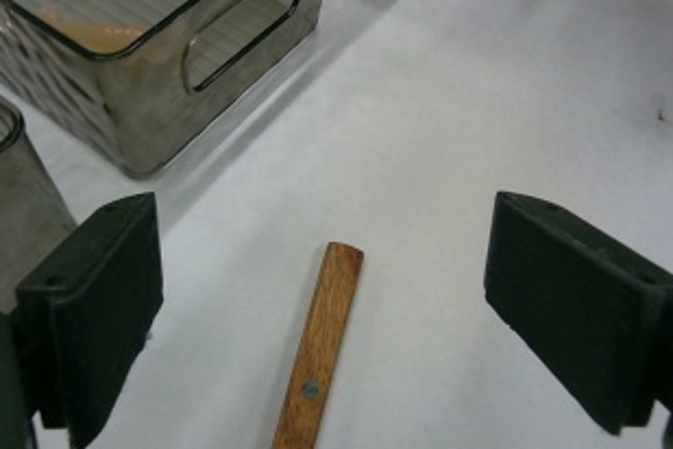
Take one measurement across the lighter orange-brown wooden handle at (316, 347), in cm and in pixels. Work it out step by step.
Physical size ~ 1.5 cm
Endpoints: (299, 343), (338, 354)
Size in pixels = sqrt((338 - 299)**2 + (354 - 343)**2) = 41 px
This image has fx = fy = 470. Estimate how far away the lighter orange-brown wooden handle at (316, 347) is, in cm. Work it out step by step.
Depth = focal length * physical size / size in pixels = 470 * 1.5 / 41 = 17.2 cm
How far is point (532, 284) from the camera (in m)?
0.08
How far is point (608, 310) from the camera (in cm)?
6.9
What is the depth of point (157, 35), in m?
0.16
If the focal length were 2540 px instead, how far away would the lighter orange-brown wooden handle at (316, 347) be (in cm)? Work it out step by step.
Depth = focal length * physical size / size in pixels = 2540 * 1.5 / 41 = 92.9 cm
